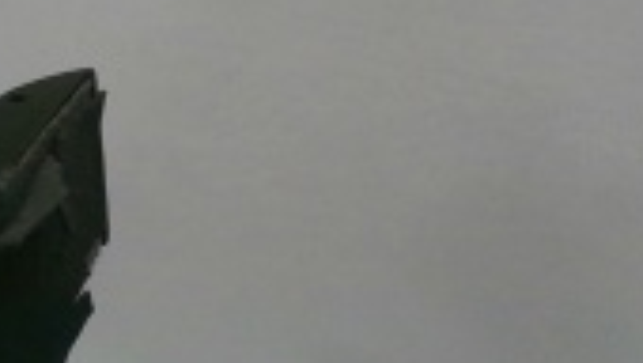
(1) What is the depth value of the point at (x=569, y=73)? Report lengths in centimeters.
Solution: 19.3 cm
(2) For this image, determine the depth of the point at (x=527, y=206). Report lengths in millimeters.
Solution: 179 mm
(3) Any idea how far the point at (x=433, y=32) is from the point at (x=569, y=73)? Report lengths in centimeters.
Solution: 3.4 cm
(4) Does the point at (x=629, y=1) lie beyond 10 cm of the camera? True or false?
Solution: true
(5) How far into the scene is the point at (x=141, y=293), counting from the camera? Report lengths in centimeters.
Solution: 17.7 cm
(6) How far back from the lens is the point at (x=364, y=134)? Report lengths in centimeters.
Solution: 18.9 cm
